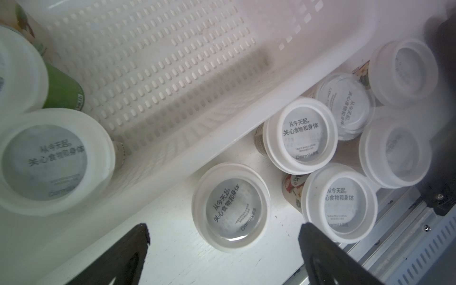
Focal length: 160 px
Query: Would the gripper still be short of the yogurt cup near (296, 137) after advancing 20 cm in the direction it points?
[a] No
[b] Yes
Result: [a] No
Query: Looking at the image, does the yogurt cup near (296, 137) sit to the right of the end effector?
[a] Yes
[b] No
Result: [a] Yes
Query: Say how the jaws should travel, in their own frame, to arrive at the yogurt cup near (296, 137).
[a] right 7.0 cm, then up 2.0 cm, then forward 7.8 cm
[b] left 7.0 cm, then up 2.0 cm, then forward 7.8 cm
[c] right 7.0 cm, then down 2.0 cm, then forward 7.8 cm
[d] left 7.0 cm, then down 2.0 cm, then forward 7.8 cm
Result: [a] right 7.0 cm, then up 2.0 cm, then forward 7.8 cm
